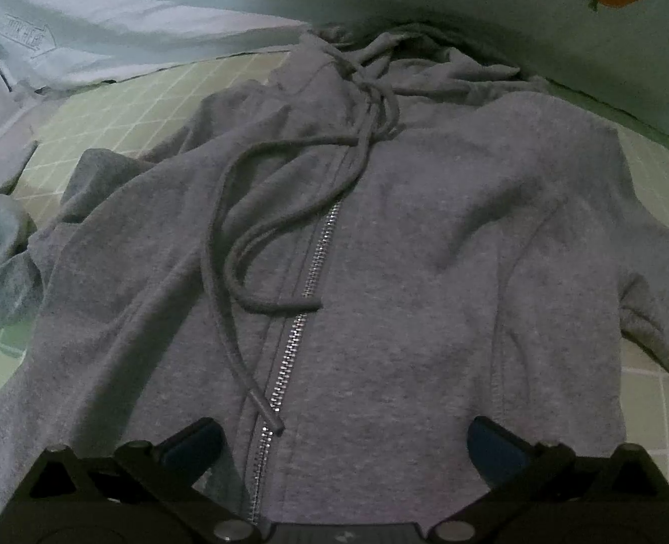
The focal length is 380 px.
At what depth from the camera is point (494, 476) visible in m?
0.09

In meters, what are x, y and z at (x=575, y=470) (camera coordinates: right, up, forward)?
(0.059, -0.046, 0.067)

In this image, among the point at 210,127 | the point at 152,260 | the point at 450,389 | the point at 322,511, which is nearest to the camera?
the point at 322,511

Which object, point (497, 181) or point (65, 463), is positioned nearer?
point (65, 463)

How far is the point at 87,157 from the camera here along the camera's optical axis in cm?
20.8

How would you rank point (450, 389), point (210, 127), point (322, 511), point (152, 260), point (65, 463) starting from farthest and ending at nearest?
point (210, 127), point (152, 260), point (450, 389), point (322, 511), point (65, 463)

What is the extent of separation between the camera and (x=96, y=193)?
0.661 feet

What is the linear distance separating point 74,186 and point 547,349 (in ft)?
0.96

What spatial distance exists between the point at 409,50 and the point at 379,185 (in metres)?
0.25

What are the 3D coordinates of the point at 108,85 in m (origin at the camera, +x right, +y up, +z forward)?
(-0.303, 0.267, 0.394)

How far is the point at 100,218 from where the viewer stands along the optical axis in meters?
0.17

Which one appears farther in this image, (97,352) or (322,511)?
(97,352)

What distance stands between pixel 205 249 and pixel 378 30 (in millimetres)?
347

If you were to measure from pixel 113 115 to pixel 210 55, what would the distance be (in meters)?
0.14

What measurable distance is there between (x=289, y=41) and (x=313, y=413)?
410 millimetres

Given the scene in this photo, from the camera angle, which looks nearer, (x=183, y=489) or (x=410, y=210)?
(x=183, y=489)

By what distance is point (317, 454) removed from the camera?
0.12 metres

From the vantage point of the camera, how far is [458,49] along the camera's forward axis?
1.172 ft

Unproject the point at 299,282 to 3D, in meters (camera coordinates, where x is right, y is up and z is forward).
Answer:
(-0.015, -0.004, 0.161)

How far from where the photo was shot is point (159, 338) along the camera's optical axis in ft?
0.46

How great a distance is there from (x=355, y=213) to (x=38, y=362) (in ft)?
0.56

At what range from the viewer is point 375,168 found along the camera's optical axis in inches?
7.98

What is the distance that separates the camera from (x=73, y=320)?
147 mm
